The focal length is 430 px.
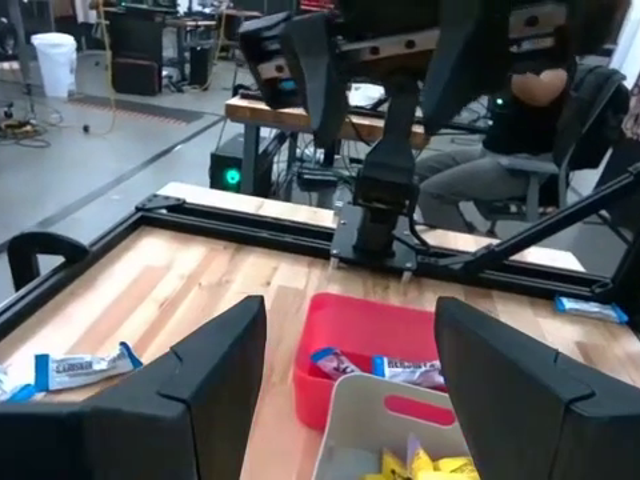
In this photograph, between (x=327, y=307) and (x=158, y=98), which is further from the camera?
(x=158, y=98)

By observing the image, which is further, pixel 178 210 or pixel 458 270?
pixel 178 210

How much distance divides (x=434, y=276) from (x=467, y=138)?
1527 millimetres

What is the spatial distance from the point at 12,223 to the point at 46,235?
222.7 centimetres

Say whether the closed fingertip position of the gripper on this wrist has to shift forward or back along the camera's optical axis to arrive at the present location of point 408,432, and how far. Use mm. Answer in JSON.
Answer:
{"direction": "forward", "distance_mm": 235}

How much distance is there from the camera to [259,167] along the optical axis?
194.1 centimetres

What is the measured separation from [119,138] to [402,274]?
3.774 m

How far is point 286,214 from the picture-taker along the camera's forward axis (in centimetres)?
78.1

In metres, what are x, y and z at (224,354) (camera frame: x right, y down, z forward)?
(-0.016, 0.019, 0.072)

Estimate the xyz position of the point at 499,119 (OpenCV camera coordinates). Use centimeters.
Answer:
(74.6, -50.2, 180.2)

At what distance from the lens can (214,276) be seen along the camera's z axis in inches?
22.75

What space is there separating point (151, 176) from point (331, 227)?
2.734 m

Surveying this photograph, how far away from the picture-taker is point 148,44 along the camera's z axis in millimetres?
4866

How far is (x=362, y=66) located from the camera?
0.257 meters

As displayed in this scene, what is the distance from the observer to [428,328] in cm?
45.2

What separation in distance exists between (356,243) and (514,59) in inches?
16.88

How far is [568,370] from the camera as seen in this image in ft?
0.223

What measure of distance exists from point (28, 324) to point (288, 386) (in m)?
0.286

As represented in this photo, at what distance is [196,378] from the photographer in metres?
0.065

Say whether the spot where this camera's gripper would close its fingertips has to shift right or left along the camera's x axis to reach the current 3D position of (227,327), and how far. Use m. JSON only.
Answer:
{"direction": "left", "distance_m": 0.027}

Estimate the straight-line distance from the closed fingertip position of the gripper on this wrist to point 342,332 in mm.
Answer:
363

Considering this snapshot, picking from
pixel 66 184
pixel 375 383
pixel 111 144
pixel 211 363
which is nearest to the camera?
pixel 211 363

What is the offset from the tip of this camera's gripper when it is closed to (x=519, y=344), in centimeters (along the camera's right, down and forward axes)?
(2.7, -0.1, -3.2)

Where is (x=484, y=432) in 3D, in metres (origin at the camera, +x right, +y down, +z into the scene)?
(0.031, 0.036, 0.081)

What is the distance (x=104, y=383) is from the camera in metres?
0.398

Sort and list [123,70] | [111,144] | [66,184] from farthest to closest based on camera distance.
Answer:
[123,70]
[111,144]
[66,184]

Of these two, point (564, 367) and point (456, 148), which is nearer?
point (564, 367)
